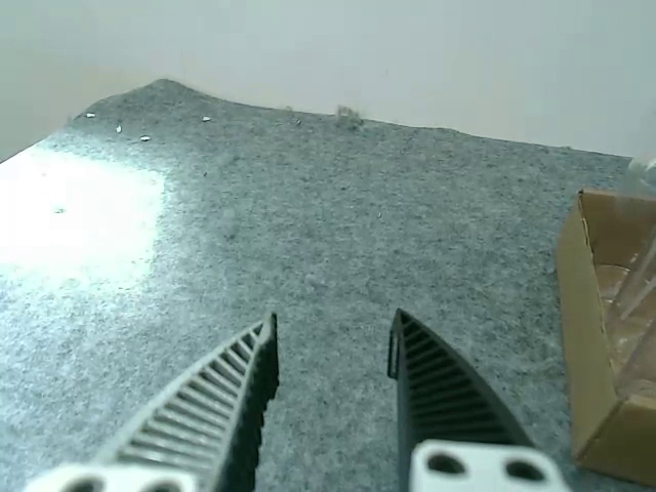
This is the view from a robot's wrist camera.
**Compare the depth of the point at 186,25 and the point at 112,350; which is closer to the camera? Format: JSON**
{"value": "point at 112,350"}

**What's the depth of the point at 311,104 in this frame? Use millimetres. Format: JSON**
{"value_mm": 520}

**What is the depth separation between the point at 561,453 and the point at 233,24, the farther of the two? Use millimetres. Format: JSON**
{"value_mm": 279}

